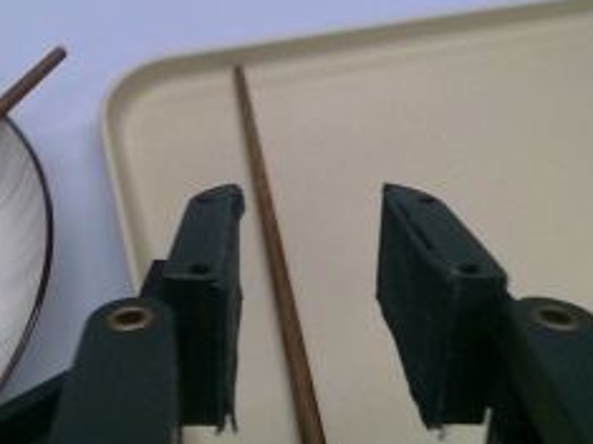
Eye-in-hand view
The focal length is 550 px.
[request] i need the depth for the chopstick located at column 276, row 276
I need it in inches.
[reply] About 7.3 in.
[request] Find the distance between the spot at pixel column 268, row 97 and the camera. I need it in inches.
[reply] About 9.4 in.
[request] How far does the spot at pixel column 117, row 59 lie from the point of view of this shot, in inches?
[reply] About 9.6 in.
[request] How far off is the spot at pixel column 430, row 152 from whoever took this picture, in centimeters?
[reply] About 23.1 cm.
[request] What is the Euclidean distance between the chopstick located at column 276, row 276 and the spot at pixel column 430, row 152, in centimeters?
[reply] About 9.0 cm.
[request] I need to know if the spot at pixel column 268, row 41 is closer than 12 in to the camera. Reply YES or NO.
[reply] YES.
